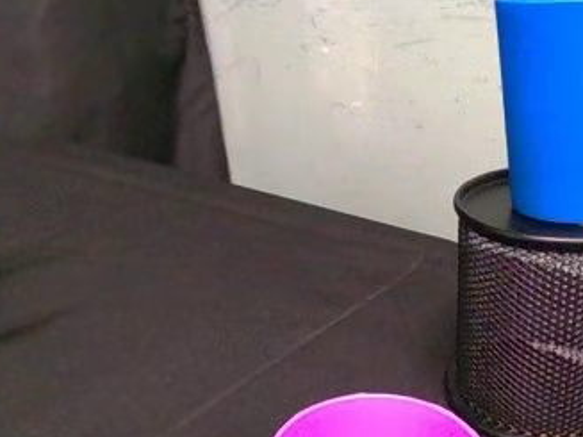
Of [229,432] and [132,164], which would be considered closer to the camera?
[229,432]

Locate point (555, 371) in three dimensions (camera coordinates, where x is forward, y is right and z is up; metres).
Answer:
(0.276, 0.107, -0.062)

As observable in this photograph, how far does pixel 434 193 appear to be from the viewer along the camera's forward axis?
2.809 ft

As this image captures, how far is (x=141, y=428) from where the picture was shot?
1.074ft

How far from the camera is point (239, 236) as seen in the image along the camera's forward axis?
539mm

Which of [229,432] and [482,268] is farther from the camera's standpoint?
[229,432]

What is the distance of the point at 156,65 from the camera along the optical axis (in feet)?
3.301

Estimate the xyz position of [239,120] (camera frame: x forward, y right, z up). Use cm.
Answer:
(108.9, -7.7, 14.8)

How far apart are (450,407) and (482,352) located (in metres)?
0.046

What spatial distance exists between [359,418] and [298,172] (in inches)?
34.34

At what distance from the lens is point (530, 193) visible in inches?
10.82

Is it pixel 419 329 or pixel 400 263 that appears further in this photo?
pixel 400 263

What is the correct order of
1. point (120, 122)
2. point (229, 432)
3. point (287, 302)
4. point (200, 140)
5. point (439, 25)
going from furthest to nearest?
point (200, 140), point (120, 122), point (439, 25), point (287, 302), point (229, 432)

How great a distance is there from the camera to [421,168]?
858 mm

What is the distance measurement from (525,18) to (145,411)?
0.242 metres

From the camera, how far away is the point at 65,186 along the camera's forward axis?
2.251 feet

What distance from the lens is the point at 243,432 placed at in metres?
0.318

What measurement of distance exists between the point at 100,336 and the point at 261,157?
2.255 ft

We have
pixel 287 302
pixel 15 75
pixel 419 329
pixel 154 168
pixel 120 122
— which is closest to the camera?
pixel 419 329

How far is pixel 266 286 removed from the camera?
45.7cm

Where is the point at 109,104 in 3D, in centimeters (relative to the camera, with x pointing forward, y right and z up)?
(96.2, -24.2, 15.1)

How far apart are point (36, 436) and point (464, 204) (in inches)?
8.83

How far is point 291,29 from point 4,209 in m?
0.467
